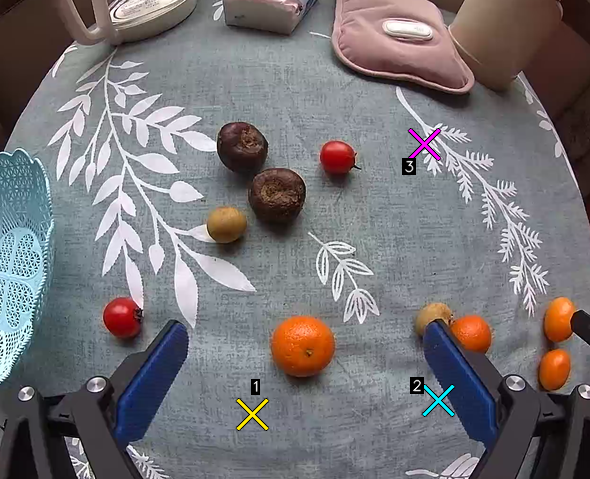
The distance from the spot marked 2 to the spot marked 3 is 23cm.
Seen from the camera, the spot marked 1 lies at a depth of 17cm.
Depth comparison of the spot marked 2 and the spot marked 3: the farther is the spot marked 3.
